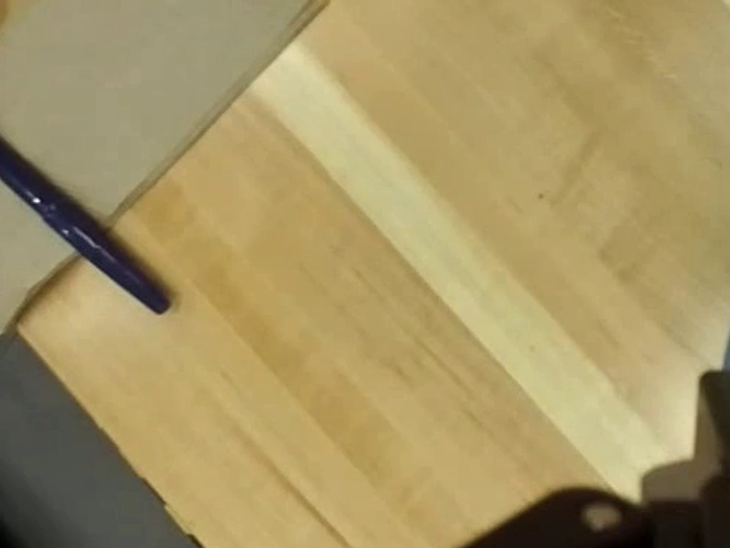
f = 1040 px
| the dark pen near (40,195) distance from lens | 0.443 meters |
| pixel (689,86) depth | 0.283 meters |
| distance the dark pen near (40,195) to pixel (17,441) | 1.483 meters |
| nearest pick (pixel (16,373), pixel (12,27)) | Pixel (12,27) |
| viewer distance to pixel (471,478) | 0.375 meters |
| pixel (689,86) → pixel (16,373) length | 1.640 meters |
| closer one (pixel (131,507), pixel (520,286)) | Pixel (520,286) |
